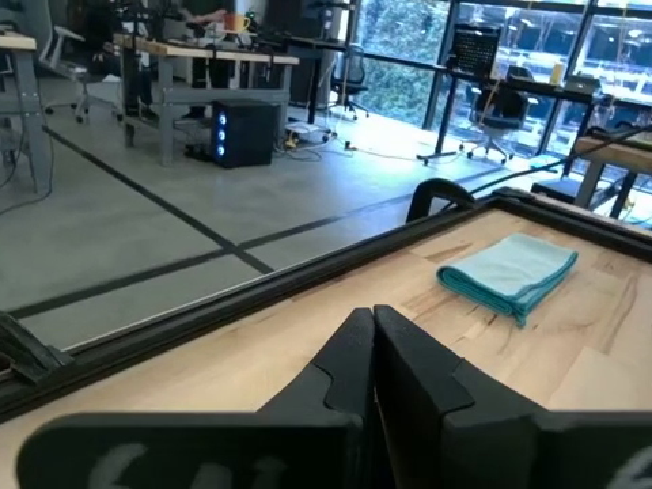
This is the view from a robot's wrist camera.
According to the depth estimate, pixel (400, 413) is 8 cm from the camera.
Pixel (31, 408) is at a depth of 26 cm.
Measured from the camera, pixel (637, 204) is 301 cm away.
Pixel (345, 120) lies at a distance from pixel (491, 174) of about 199 cm.
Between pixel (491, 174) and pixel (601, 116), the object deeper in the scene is pixel (491, 174).
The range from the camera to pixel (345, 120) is 544 cm.
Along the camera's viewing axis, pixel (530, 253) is 57 cm out.
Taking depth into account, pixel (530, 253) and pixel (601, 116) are 381 cm apart.
